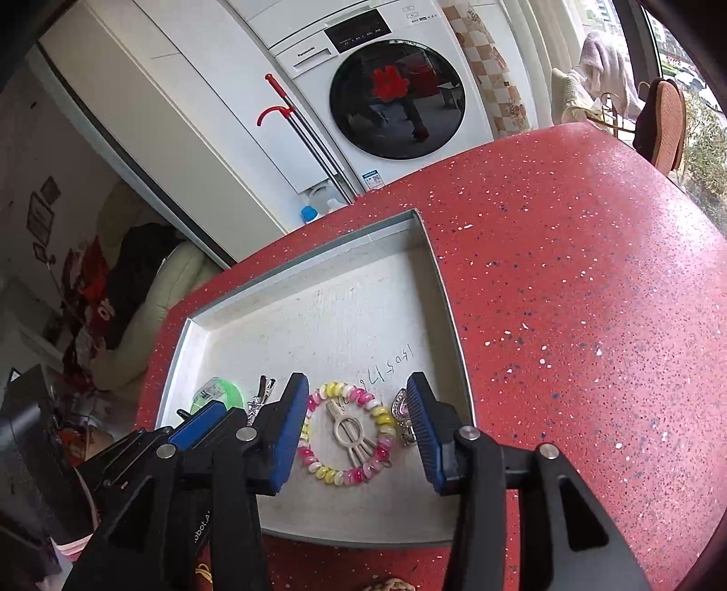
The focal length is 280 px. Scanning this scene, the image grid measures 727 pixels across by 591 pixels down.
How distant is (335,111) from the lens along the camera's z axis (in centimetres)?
82.1

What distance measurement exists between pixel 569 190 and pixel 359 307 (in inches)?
8.48

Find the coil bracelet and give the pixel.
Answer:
(350, 439)

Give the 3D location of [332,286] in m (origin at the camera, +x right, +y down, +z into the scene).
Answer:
(-0.020, -0.022, 0.247)

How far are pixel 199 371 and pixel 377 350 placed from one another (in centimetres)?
22.8

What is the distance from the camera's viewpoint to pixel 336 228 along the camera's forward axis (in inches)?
12.24

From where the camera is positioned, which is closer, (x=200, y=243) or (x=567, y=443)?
(x=567, y=443)

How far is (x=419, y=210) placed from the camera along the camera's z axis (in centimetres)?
25.3

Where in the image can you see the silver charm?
[401,421]

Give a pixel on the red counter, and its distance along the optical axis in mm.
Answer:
(590, 318), 124 mm

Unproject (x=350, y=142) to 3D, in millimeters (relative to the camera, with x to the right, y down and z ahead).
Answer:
(-22, -639, 925)

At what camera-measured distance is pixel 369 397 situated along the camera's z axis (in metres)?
0.16

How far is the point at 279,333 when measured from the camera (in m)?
0.25

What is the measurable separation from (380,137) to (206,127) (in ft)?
2.05

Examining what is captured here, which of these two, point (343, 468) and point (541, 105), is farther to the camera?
point (541, 105)

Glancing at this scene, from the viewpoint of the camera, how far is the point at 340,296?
23.5 cm

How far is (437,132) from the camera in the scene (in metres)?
0.88

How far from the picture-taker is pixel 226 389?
219 millimetres

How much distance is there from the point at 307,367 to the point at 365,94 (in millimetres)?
980

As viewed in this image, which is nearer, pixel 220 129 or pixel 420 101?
pixel 220 129
